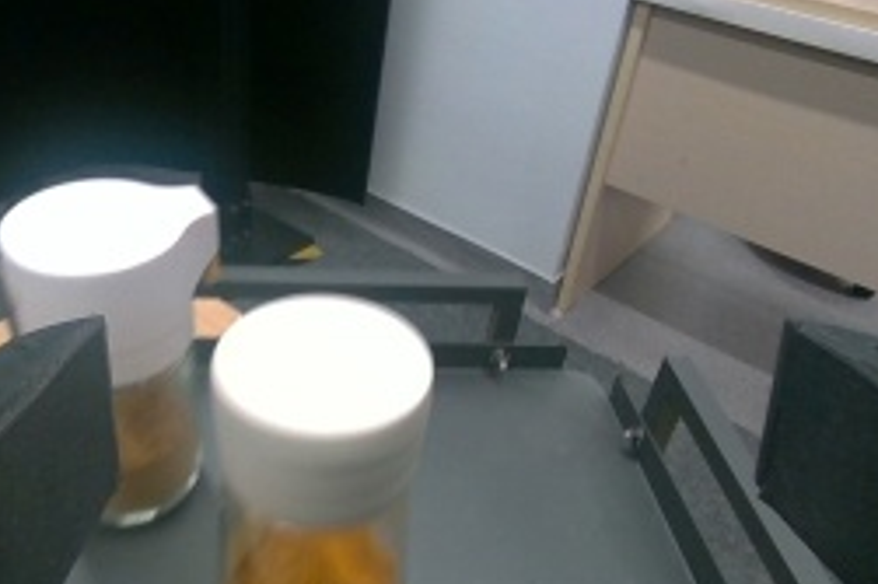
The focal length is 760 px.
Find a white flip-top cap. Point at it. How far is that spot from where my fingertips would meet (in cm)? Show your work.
Where the fingertips would meet: pixel (429, 345), depth ≈ 11.2 cm
White flip-top cap: pixel (106, 239), depth ≈ 23.7 cm
Forward = object depth - fingertip depth = 23.7 - 11.2 = 12.5 cm
Right of the fingertips ≈ -9.1 cm
Down from the fingertips ≈ -2.6 cm
Distance = √(forward² + right² + down²) = √(12.5² + (-9.1)² + (-2.6)²) = 15.7 cm
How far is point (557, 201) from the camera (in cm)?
164.4
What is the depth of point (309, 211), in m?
2.04
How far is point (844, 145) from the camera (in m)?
1.22
